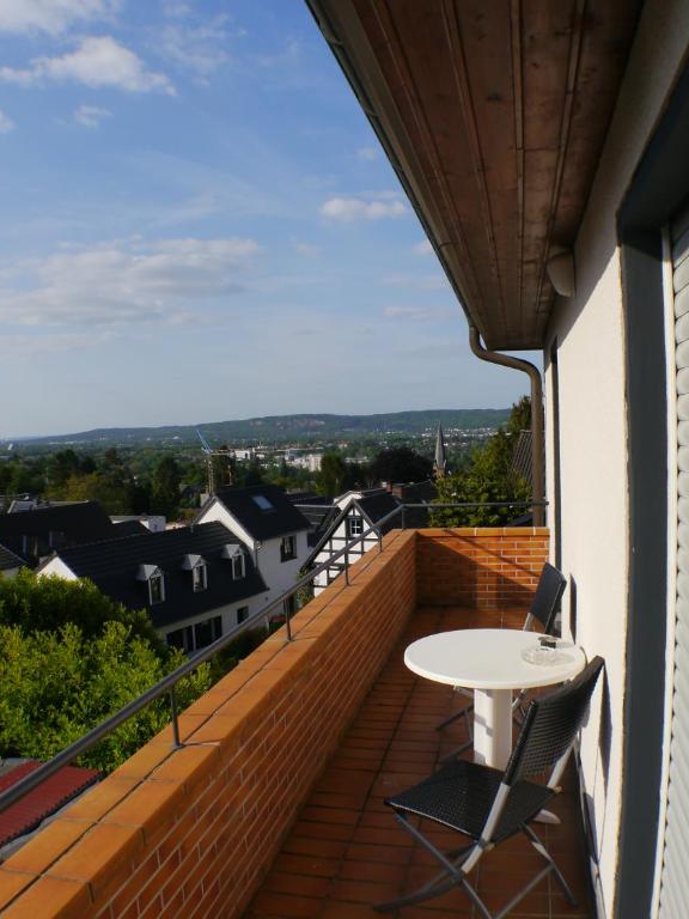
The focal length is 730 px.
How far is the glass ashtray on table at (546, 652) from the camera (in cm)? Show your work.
Edge pixels: (523, 657), (576, 658)
True size ≈ 24.4 cm
Size in pixels = √((576 − 523)² + (658 − 657)²) = 53 px
Depth = focal length × true size ÷ size in pixels = 730 × 24.4 ÷ 53 = 336.1 cm
